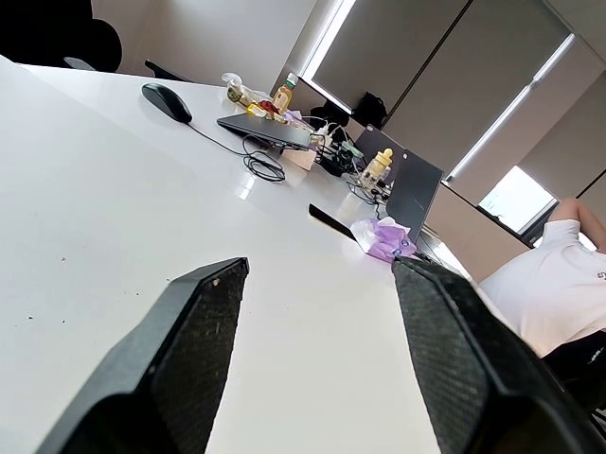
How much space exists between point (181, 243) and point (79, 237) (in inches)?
3.32

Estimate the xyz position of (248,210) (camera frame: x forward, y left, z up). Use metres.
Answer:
(0.448, 0.101, 0.056)

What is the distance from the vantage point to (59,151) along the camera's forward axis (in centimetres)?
29.9

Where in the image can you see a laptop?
[265, 128]

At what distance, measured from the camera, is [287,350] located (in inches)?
10.63

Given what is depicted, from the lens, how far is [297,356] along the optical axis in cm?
27.3

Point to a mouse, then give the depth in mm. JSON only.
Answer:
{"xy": [166, 100], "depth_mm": 570}

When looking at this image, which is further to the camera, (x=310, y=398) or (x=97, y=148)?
(x=97, y=148)

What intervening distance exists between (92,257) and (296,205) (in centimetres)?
40.4

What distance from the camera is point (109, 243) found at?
24.7 centimetres

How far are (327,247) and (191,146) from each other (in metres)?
0.305

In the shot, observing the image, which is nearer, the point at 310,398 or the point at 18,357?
the point at 18,357

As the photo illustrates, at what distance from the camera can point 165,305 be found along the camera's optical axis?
2.61 inches

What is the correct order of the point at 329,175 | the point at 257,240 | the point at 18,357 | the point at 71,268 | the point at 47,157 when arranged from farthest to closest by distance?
the point at 329,175 → the point at 257,240 → the point at 47,157 → the point at 71,268 → the point at 18,357

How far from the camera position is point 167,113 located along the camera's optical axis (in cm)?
56.8

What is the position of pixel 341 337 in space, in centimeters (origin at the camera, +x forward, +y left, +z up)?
(33.5, -3.3, -10.7)

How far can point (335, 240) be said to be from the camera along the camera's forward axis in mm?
567

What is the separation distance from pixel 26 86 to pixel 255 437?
49.0 centimetres

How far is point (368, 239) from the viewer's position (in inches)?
24.24
